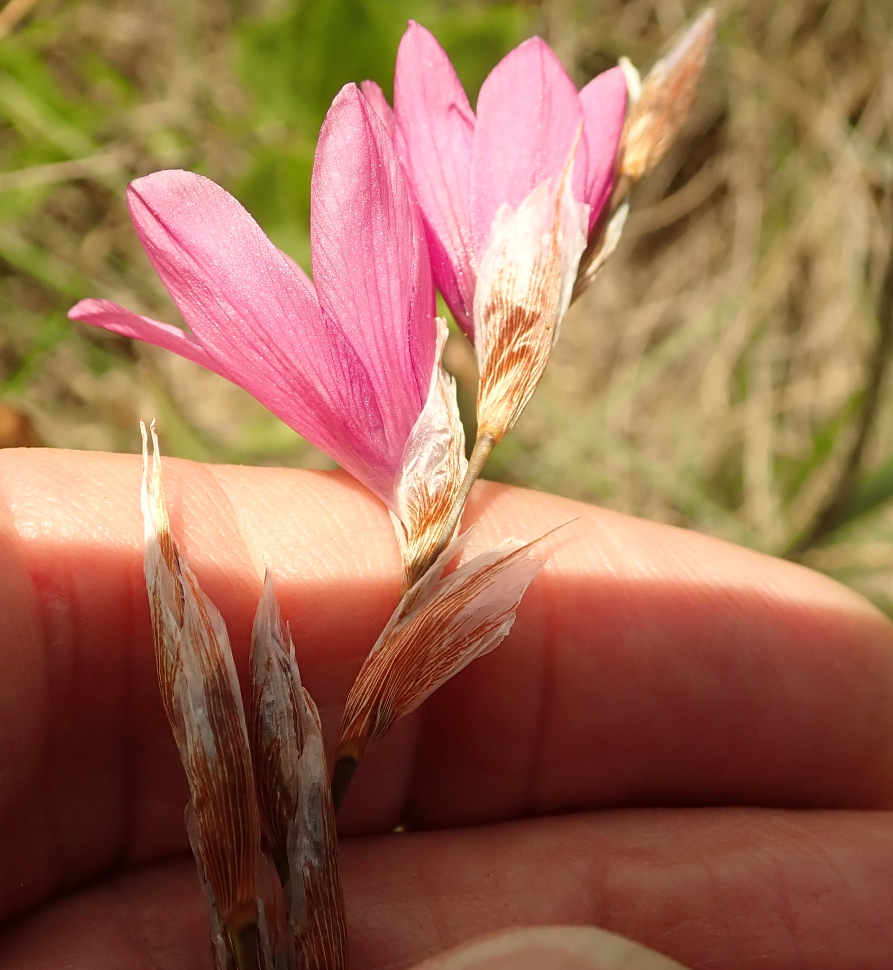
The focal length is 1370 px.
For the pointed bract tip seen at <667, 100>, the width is 0.3 cm.
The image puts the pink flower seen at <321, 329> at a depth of 6.9 cm.
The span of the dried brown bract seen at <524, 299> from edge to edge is 0.5 cm.
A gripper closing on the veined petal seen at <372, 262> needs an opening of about 0.6 cm.
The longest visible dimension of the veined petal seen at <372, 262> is 1.9 cm.
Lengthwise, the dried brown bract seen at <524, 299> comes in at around 1.5 cm.
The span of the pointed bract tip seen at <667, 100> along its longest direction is 1.1 cm.
